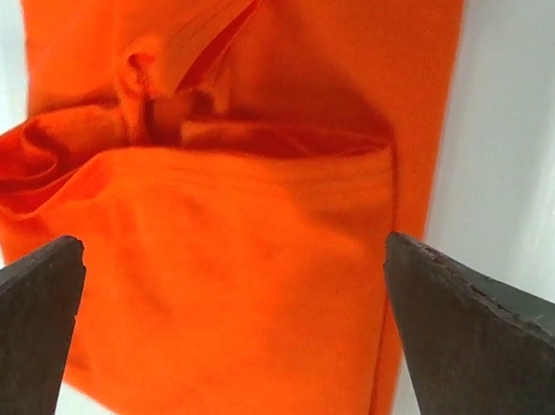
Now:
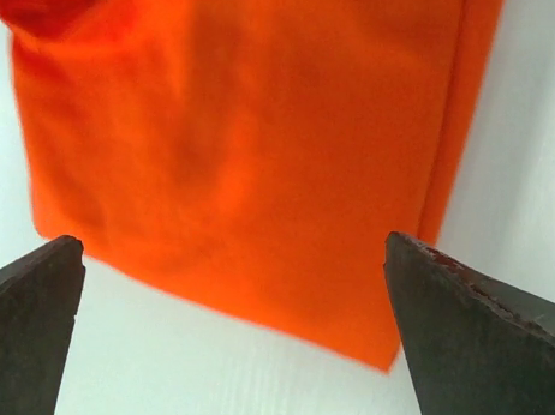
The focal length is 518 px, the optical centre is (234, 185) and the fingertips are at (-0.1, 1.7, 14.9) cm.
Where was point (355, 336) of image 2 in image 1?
out of view
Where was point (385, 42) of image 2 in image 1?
[328, 225]
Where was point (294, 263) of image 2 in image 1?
out of view
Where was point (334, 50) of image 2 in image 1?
[283, 229]
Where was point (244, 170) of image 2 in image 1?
[212, 328]
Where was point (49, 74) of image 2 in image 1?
[30, 231]
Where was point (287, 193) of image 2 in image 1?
[253, 353]
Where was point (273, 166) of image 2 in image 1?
[238, 327]
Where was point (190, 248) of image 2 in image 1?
[168, 396]
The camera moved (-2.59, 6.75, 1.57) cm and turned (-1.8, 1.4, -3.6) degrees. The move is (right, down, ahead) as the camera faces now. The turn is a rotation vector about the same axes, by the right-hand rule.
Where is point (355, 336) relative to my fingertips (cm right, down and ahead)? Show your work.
Same point in image 1: out of view, so can't triangulate
Depth ≈ 23.2 cm
Right of the camera = (x − centre x) × depth / focal length = (355 − 234) × 23.2 / 518 = 5.4 cm
Down from the camera = (y − centre y) × depth / focal length = (336 − 185) × 23.2 / 518 = 6.8 cm
From the fingertips = (right, down, depth) − fingertips = (5.4, 6.8, 23.2) − (-0.1, 1.7, 14.9) = (5.5, 5.1, 8.3) cm
Is that point where the fingertips would close? no
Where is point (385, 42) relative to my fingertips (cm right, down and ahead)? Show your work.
Same point in image 1: (328, 225)
Lens distortion: small
Corrected for the turn = (328, 225) rotated by (1.8, -1.4, 3.6) degrees = (313, 214)
Parallax in y = 214 − 42 = 172 px
Pixels from centre = 214 − 185 = 29 px
Depth = (focal length × move down − pixels from centre × move ahead) / parallax = (518 × 6.75 − 29 × 1.57) / 172 = (3496.5 − 45.53) / 172 = 3450.97 / 172 = 20.1 cm
Right of the camera = (x − centre x) × depth / focal length = (385 − 234) × 20.1 / 518 = 5.9 cm
Down from the camera = (y − centre y) × depth / focal length = (42 − 185) × 20.1 / 518 = -5.5 cm
From the fingertips = (right, down, depth) − fingertips = (5.9, -5.5, 20.1) − (-0.1, 1.7, 14.9) = (6.0, -7.2, 5.2) cm
Is that point where the fingertips would close? no
